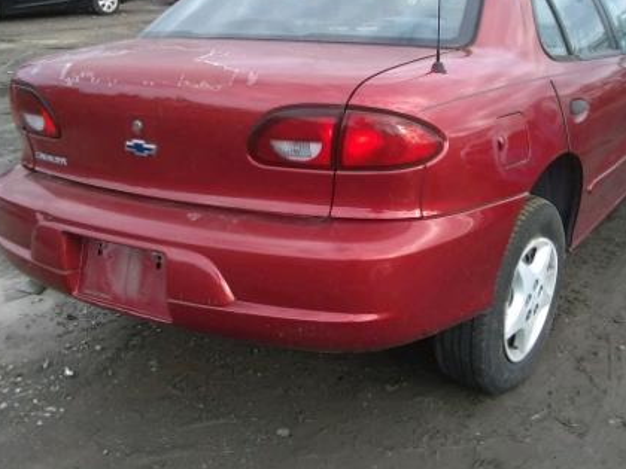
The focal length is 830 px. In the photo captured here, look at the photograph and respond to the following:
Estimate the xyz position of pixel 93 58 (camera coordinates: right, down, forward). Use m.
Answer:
(-0.73, -0.59, 2.75)

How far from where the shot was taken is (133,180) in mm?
2545

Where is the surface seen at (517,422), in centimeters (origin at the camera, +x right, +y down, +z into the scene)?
(68, 62, 280)

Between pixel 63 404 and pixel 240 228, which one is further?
pixel 63 404

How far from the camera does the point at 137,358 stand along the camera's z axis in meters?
3.25

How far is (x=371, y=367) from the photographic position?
316 cm

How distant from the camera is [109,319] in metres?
3.57

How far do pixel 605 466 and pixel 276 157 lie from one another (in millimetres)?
1382

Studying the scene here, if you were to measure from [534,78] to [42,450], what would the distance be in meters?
2.01

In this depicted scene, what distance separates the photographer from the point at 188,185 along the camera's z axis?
2439 mm

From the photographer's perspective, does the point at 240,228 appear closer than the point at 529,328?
Yes

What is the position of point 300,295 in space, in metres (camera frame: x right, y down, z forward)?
(-0.03, 0.17, 2.27)

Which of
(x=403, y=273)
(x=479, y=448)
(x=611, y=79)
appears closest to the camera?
(x=403, y=273)

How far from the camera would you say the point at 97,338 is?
341cm

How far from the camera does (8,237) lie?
2869 millimetres

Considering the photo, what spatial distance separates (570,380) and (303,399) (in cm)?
98

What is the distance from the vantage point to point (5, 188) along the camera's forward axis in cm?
289

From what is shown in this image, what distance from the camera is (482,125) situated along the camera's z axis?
241 centimetres

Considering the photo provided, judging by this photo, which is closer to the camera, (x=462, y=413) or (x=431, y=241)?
(x=431, y=241)

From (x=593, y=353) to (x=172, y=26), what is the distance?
2.09m

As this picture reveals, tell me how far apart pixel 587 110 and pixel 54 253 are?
1994 millimetres

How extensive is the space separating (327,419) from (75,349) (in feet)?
3.67

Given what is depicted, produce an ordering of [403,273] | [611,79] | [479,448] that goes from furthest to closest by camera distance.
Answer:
[611,79], [479,448], [403,273]
